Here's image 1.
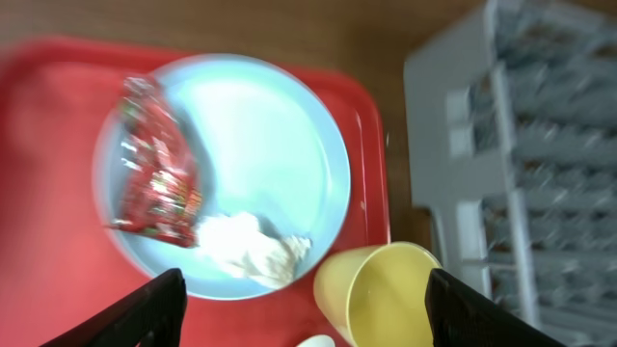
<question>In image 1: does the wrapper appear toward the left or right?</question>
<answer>left</answer>
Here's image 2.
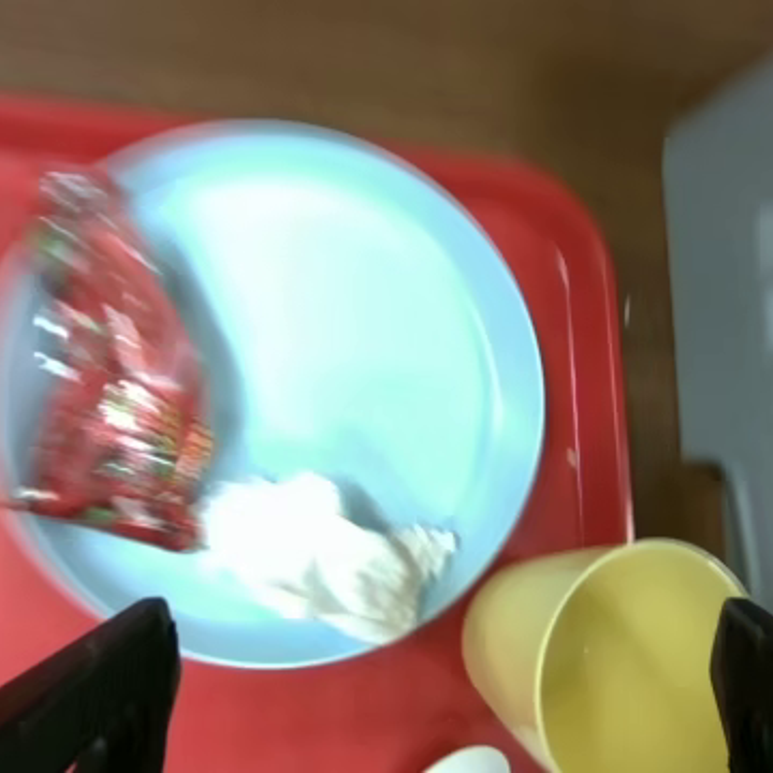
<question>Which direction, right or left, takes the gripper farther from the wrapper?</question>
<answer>right</answer>
